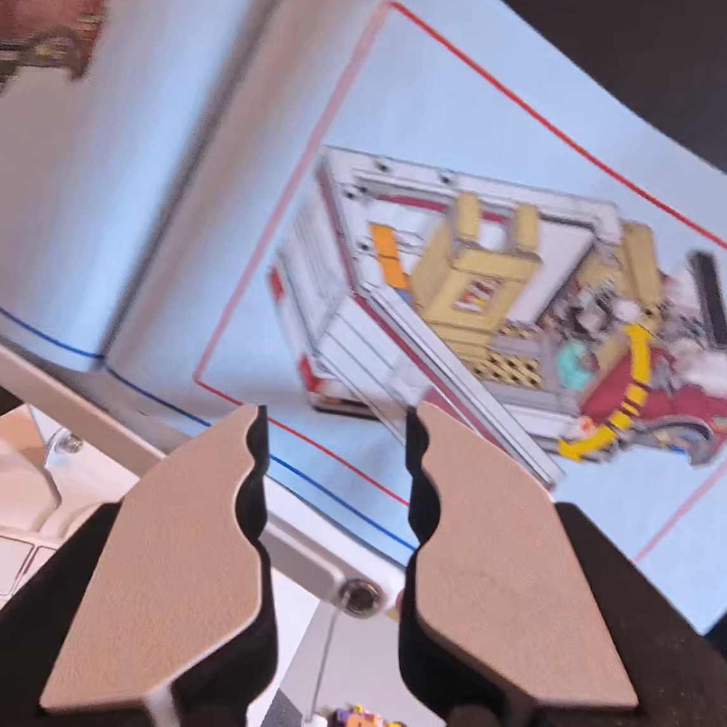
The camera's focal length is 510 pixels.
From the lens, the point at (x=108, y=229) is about 0.14 meters away.
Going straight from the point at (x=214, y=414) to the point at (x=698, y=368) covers 0.12 meters.
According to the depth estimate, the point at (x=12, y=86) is 0.14 meters from the camera.
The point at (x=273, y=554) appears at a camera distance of 0.13 meters.
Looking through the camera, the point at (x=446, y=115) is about 0.13 meters away.
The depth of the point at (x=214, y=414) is 0.14 meters.
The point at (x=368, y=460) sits 0.14 meters from the camera.
